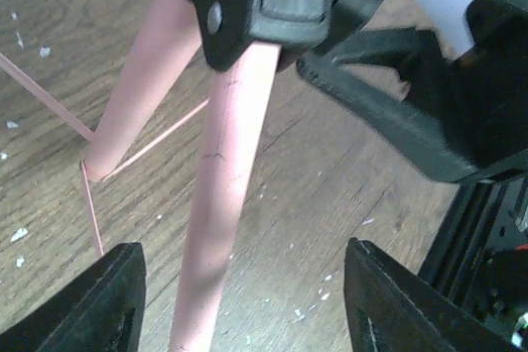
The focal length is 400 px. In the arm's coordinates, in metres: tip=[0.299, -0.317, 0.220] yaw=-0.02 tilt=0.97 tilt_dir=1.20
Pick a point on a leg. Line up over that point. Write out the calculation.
Leg: pixel (240, 94)
Spot straight below the gripper: (226, 268)
Offset right in the image ≈ -0.014 m (measured parallel to the ground, though from here the point appears right of the landing spot)
Offset up in the image ≈ 0.031 m
Image right, in the arm's axes = (cos(yaw), sin(yaw)) = (cos(-0.02), sin(-0.02)) = (1.000, -0.020)
Image up, in the arm's axes = (-sin(yaw), cos(yaw)) = (0.020, 1.000)
Move = offset right × image right + offset up × image up = -0.014 × (1.000, -0.020) + 0.031 × (0.020, 1.000) = (-0.013, 0.031) m
New position = tip + move = (0.299, -0.317) + (-0.013, 0.031) = (0.286, -0.286) m
Length of the move = √((-0.013)² + 0.031²) = 0.034 m
Lined up before moving (within 0.02 m)? 0.034 ≥ 0.02, so no
